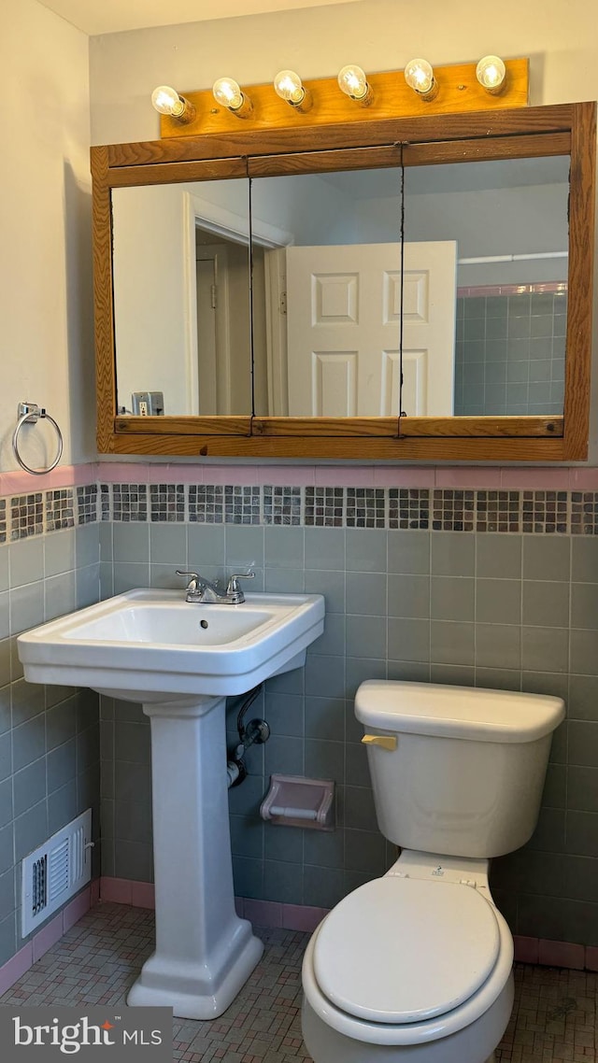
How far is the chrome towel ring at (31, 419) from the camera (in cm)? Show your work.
Edge pixels: (37, 404), (37, 476)
True size ~ 16.7 cm
Apparent size = 476 - 404 = 72 px
Focal length ~ 960 px
Distance = focal length * true size / apparent size = 960 * 16.7 / 72 = 222.7 cm
